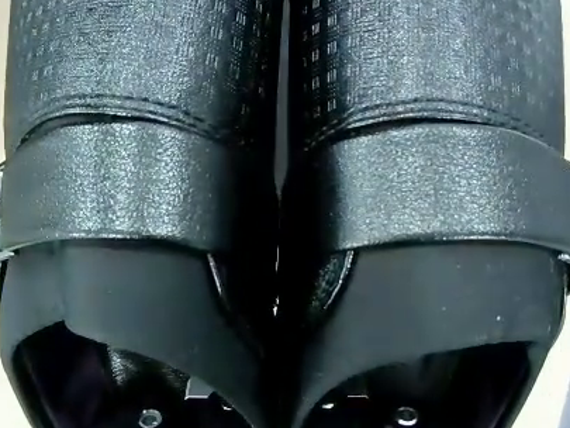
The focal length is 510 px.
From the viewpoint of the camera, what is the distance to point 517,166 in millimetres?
86

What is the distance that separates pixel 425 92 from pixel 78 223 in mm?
68

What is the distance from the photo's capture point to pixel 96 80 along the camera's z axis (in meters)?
0.090

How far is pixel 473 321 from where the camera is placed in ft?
0.270

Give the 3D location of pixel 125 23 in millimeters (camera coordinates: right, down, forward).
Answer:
(-31, -37, 91)

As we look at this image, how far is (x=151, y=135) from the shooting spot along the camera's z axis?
8.9 centimetres

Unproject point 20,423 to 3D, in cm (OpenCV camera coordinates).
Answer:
(-20.4, 16.4, 33.5)

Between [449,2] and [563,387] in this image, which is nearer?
[449,2]

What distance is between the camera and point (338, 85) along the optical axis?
0.321ft

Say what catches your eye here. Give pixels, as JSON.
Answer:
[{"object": "held shoes", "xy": [286, 138]}]

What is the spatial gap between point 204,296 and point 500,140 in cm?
6.1

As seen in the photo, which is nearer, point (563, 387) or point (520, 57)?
point (520, 57)

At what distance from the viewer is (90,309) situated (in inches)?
3.31

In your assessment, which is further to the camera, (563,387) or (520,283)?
(563,387)

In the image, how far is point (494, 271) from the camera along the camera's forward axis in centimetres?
8.4

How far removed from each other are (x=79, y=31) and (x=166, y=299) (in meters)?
0.056

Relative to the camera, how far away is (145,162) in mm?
87

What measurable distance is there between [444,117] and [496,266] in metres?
0.029
